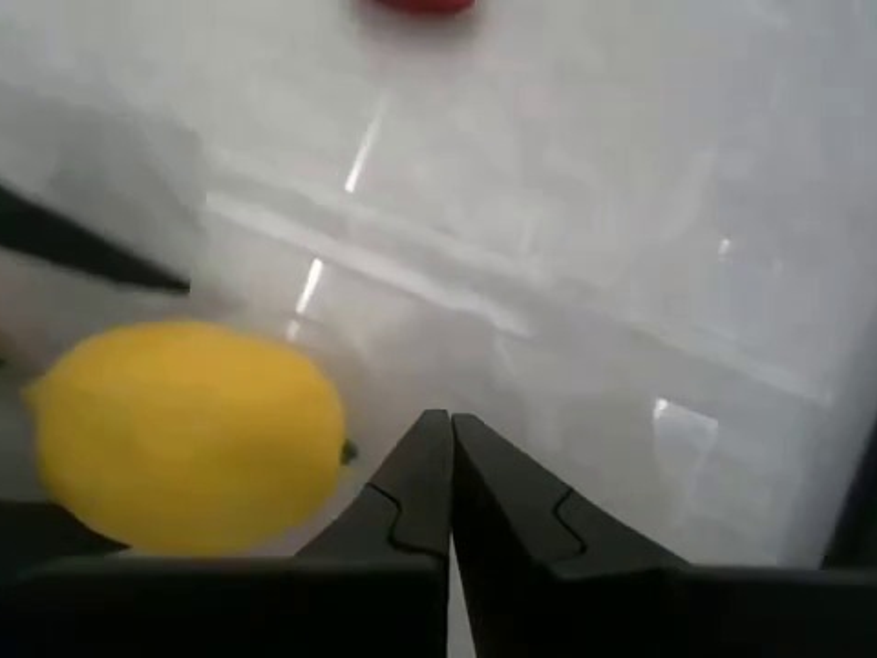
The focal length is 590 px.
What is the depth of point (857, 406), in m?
0.15
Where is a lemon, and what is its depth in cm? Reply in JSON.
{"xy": [190, 412], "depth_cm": 11.0}
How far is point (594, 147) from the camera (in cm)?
15.4
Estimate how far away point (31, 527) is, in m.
0.13
